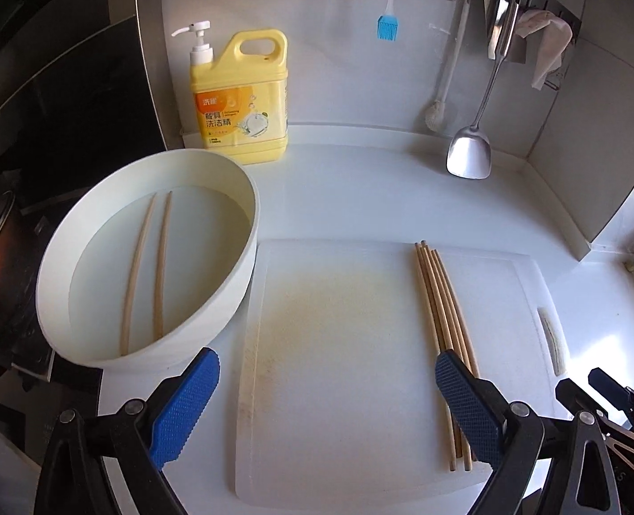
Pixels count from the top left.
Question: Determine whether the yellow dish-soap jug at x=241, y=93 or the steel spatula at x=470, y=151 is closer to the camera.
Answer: the yellow dish-soap jug

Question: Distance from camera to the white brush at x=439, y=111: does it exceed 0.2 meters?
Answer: yep

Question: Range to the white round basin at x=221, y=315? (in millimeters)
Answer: 214 millimeters

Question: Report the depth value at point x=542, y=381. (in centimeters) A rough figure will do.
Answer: 21 centimeters

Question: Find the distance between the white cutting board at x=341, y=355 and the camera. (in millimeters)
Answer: 231 millimeters

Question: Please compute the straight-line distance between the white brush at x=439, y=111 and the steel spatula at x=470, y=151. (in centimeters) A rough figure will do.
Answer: 9 centimeters

